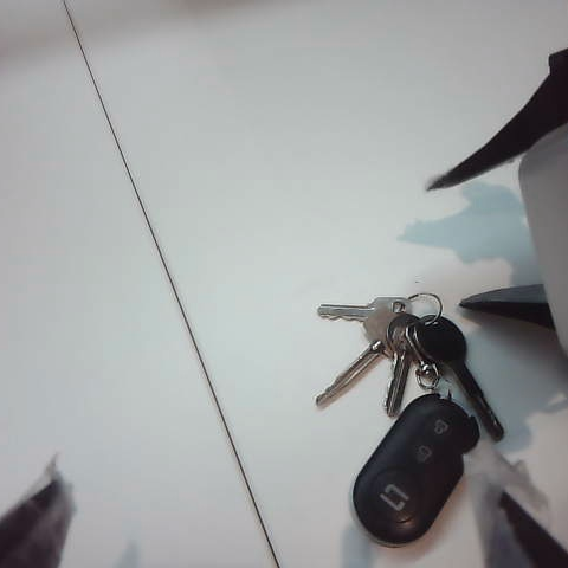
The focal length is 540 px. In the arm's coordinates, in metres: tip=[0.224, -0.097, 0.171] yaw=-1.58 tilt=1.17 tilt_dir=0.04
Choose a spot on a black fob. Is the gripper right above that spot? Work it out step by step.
Black fob: pixel (412, 481)
Going straight down, the gripper lands: below the image
Error right in the image ≈ 0.035 m
Error up in the image ≈ 0.046 m
Image right, in the arm's axes = (cos(yaw), sin(yaw)) = (cos(-1.58), sin(-1.58)) = (-0.009, -1.000)
Image up, in the arm's axes = (-sin(yaw), cos(yaw)) = (1.000, -0.009)
Move = error right · image right + error up · image up = 0.035 · (-0.009, -1.000) + 0.046 · (1.000, -0.009) = (0.046, -0.035) m
Target = tip + move = (0.224, -0.097) + (0.046, -0.035) = (0.270, -0.132) m
Distance to move = √(0.046² + (-0.035)²) = 0.058 m
Lined up (within 0.02 m)? 0.058 ≥ 0.02, so no
